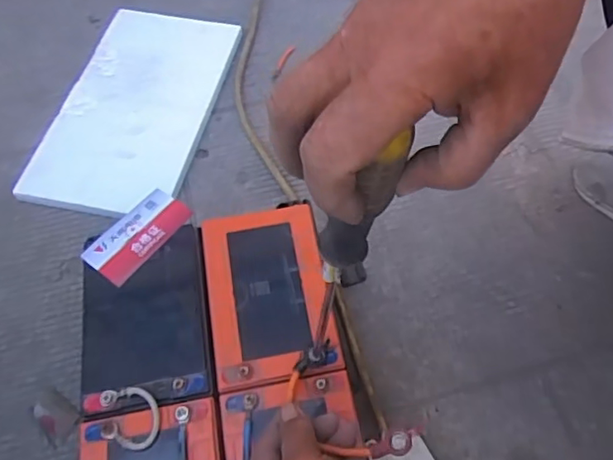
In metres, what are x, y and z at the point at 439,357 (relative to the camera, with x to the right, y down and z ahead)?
(0.132, 0.126, 0.549)

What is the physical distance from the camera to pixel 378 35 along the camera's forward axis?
0.639 ft

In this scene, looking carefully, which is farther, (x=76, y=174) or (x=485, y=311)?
(x=76, y=174)

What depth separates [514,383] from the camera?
53.8cm

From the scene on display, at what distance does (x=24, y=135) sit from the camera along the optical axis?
69.4 cm

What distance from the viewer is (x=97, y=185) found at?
25.15 inches

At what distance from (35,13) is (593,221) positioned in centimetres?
80.0

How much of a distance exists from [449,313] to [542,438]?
0.461 feet

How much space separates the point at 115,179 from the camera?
64.5 centimetres

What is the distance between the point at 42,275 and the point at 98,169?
133 millimetres

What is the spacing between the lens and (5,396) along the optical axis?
1.784ft

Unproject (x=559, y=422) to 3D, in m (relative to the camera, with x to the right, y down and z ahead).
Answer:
(0.238, 0.181, 0.522)

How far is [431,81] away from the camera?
0.189 meters

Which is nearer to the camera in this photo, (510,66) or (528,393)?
(510,66)

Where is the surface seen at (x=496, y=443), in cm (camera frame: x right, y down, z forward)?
(17.6, 19.7, 51.3)

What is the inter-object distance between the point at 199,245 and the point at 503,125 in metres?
0.341

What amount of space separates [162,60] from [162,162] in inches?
6.03

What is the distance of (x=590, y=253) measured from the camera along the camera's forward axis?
1.975 ft

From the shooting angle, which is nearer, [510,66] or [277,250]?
[510,66]

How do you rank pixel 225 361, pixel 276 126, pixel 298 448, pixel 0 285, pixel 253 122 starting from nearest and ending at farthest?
pixel 276 126 < pixel 298 448 < pixel 225 361 < pixel 0 285 < pixel 253 122

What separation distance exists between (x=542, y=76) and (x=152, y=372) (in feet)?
1.187

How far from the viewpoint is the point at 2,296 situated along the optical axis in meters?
0.593

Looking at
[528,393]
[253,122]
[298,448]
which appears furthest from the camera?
[253,122]
